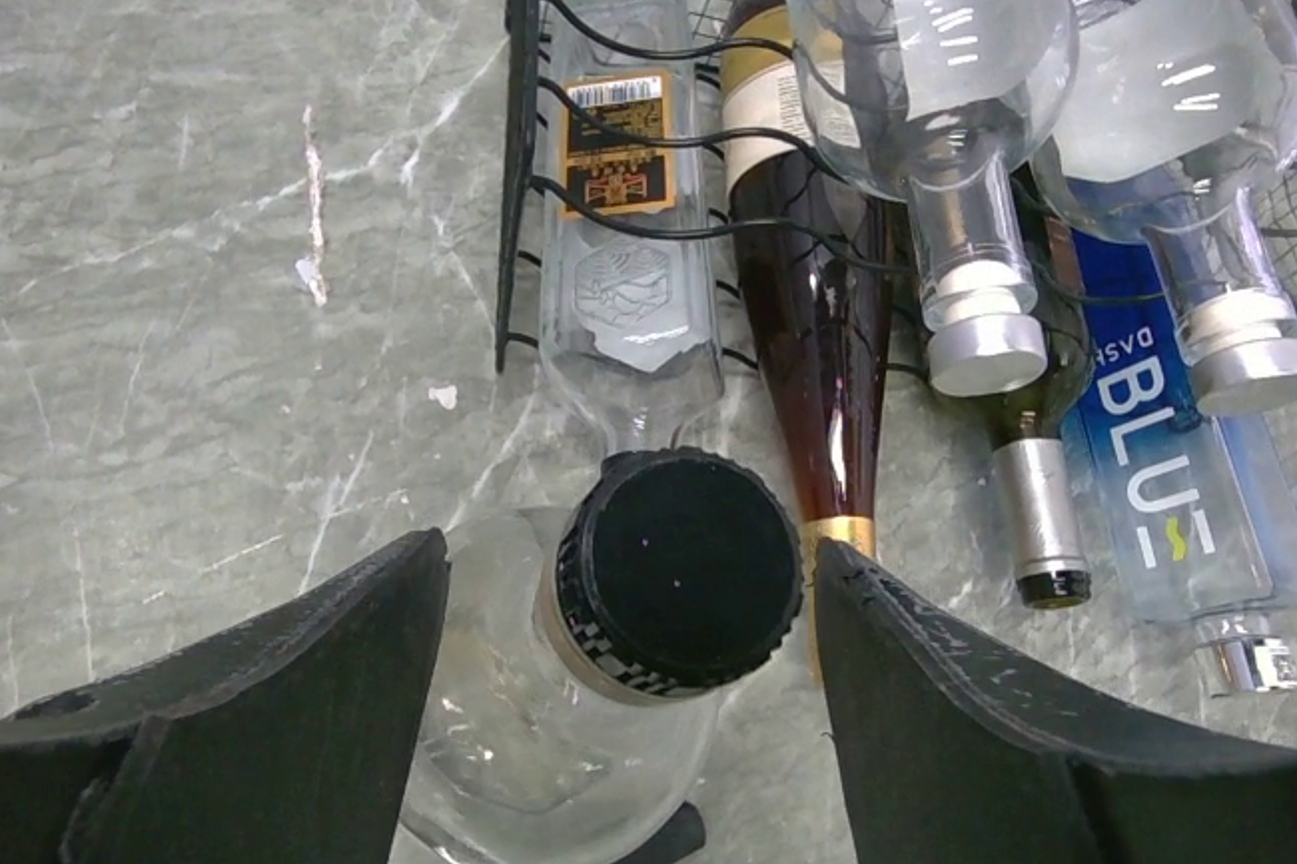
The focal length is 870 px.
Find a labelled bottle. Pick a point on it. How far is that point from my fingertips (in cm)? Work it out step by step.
Where the fingertips would meet: pixel (628, 555), depth: about 14.9 cm
Labelled bottle: pixel (1192, 489), depth: about 36.6 cm
Ahead = object depth - fingertip depth = 36.6 - 14.9 = 21.7 cm
Right of the fingertips: about 23.2 cm
Down from the fingertips: about -0.2 cm
Total distance = sqrt(ahead^2 + right^2 + down^2) = sqrt(21.7^2 + 23.2^2 + (-0.2)^2) = 31.8 cm
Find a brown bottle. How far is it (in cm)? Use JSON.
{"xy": [817, 300], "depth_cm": 35.9}
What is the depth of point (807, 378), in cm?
35.3
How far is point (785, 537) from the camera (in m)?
0.103
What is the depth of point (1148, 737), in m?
0.067
